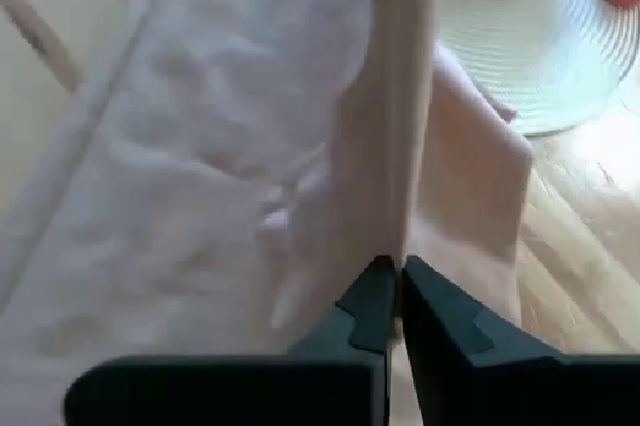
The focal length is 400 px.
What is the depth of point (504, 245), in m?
0.203
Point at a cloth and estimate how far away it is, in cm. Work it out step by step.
Position in the image: (281, 148)
Edge pixels: (14, 205), (521, 205)
Apparent size = 521 - 14 = 507 px
Actual size ~ 22.0 cm
Distance from the camera = focal length * actual size / apparent size = 400 * 22.0 / 507 = 17.4 cm
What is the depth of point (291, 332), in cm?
15.7
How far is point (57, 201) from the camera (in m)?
0.152
